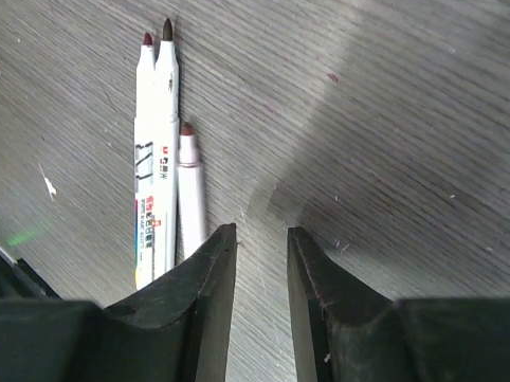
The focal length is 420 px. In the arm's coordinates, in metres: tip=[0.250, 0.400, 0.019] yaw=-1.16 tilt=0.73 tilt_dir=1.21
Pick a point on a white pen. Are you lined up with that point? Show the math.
White pen: pixel (192, 183)
Where the gripper would land if it went straight down: (273, 226)
Offset right in the picture ≈ -0.035 m
Offset up in the picture ≈ 0.012 m
Picture right, in the arm's axes = (cos(yaw), sin(yaw)) = (cos(-1.16), sin(-1.16)) = (0.399, -0.917)
Picture up, in the arm's axes = (-sin(yaw), cos(yaw)) = (0.917, 0.399)
Move = offset right · picture right + offset up · picture up = -0.035 · (0.399, -0.917) + 0.012 · (0.917, 0.399) = (-0.003, 0.037) m
Goal = tip + move = (0.250, 0.400) + (-0.003, 0.037) = (0.247, 0.437) m
Length of the move = √((-0.003)² + 0.037²) = 0.037 m
Lined up (within 0.02 m)? 0.037 ≥ 0.02, so no
